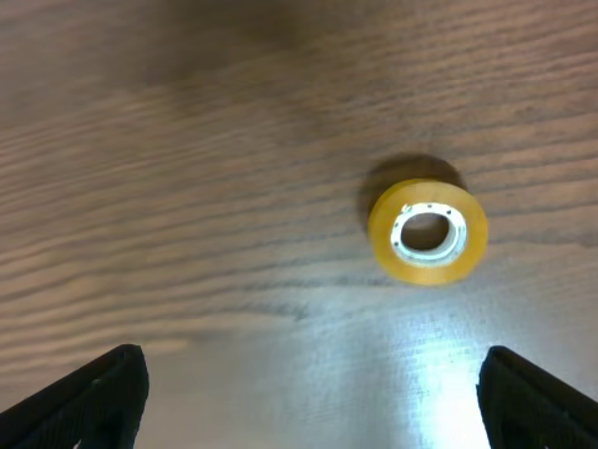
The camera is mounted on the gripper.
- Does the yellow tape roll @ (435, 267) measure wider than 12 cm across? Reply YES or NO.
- NO.
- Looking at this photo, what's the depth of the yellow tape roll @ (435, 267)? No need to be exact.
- 20 cm.
